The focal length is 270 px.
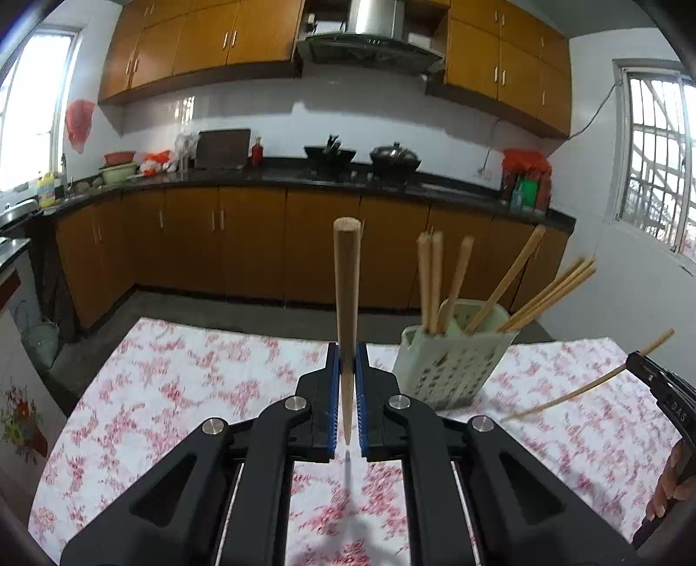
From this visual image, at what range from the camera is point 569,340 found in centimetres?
140.5

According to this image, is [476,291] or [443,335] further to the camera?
[476,291]

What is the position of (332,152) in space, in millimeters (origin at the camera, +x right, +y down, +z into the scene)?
(-76, -708, 1340)

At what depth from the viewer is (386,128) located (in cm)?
165.3

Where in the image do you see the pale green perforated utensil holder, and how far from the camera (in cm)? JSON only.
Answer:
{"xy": [453, 365], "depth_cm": 27.9}

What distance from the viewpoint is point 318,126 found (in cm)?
162.9

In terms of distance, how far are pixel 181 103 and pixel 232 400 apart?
223.4cm

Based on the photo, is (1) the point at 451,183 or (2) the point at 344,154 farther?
(1) the point at 451,183

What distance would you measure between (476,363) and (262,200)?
129.1 cm

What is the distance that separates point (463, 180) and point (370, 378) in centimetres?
211.2

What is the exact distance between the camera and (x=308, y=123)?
1617 mm

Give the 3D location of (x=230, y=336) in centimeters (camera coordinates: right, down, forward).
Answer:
(-19.5, 8.9, 41.4)

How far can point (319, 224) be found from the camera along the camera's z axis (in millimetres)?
1381

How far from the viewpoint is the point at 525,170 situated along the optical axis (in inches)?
61.20

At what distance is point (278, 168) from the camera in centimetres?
165.4

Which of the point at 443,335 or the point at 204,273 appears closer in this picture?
the point at 443,335

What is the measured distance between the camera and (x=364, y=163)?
69.30 inches

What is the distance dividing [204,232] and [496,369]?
59.03 inches

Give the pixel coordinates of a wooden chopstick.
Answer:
(346, 296)
